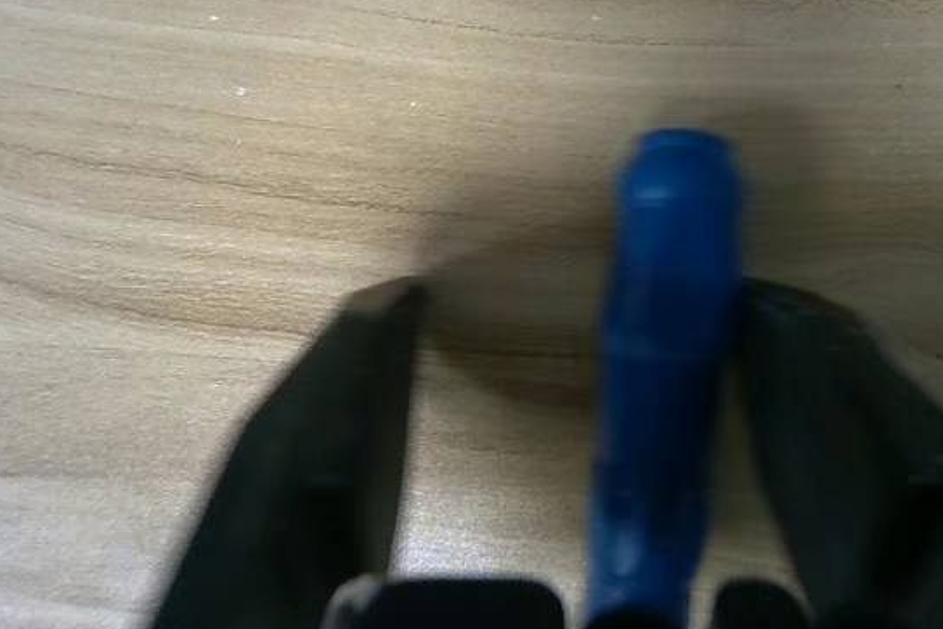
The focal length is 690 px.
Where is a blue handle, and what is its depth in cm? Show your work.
Position in the image: (666, 363)
Opposite edges: (600, 369), (717, 383)
Apparent span = sqrt((717 - 600)^2 + (383 - 369)^2) = 118 px
True span: about 1.6 cm
Distance = focal length * true span / apparent span = 690 * 1.6 / 118 = 9.4 cm
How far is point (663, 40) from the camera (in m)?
0.11
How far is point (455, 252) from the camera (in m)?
0.11
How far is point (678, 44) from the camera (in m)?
0.11
